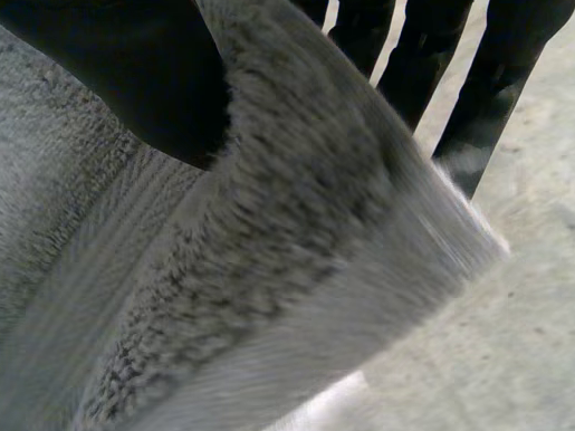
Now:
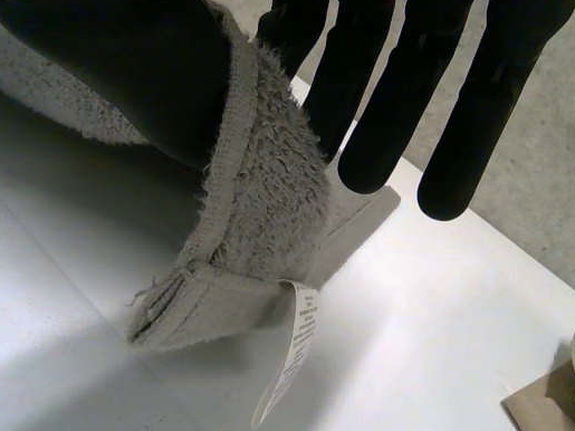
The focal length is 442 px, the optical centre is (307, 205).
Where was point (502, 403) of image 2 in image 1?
out of view
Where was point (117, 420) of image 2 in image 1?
out of view
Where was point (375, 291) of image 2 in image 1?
out of view
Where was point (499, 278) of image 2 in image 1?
out of view
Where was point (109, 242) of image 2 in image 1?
out of view
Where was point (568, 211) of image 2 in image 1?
out of view
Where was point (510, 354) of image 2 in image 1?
out of view
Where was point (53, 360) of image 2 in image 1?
out of view
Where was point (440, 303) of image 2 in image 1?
out of view
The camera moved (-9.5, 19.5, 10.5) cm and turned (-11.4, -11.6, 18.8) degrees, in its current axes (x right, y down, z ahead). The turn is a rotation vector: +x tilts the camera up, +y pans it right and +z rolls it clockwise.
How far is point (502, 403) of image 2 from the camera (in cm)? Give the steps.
In image 1: out of view, so can't triangulate
Depth by eye: about 25.8 cm
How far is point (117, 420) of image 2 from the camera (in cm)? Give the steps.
In image 1: out of view, so can't triangulate
Depth by eye: about 13.4 cm
